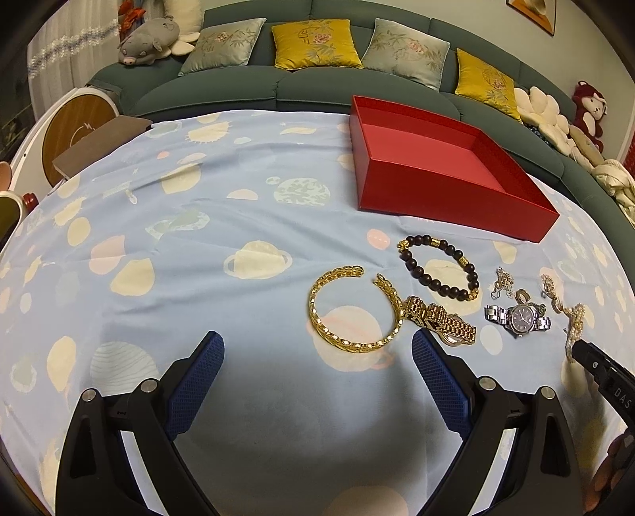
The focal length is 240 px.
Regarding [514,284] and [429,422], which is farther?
[514,284]

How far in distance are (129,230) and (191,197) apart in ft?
0.227

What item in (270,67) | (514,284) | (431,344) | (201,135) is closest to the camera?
(431,344)

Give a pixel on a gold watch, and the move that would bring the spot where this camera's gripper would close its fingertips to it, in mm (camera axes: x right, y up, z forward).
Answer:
(441, 318), offset (78, 2, 10)

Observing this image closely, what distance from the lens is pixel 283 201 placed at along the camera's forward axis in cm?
20.8

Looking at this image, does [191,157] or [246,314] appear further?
[191,157]

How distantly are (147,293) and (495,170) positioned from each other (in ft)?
1.476

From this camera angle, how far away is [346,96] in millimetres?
706

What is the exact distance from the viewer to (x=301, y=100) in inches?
28.55

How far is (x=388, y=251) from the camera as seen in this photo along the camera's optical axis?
0.587 ft

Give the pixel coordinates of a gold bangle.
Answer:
(318, 314)

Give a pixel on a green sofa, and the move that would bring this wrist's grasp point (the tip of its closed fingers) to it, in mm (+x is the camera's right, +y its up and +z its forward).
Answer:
(222,91), offset (-366, 702, 581)

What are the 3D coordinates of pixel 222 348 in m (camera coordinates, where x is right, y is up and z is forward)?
(-0.048, -0.041, 0.111)

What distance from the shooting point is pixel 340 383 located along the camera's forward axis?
0.393 feet

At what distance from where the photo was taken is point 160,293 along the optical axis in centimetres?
12.9

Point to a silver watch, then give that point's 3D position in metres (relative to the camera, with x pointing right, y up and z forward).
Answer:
(520, 318), at (0.155, -0.039, 0.139)

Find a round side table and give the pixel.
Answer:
(76, 131)

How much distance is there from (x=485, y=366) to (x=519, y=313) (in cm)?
5.6

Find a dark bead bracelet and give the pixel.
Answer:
[413,264]

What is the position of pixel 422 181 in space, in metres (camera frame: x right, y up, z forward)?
(0.083, 0.068, 0.176)

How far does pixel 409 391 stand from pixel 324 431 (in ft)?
0.168

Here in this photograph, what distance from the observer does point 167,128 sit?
1.067 feet

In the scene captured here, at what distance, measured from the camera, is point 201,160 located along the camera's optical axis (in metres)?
0.237
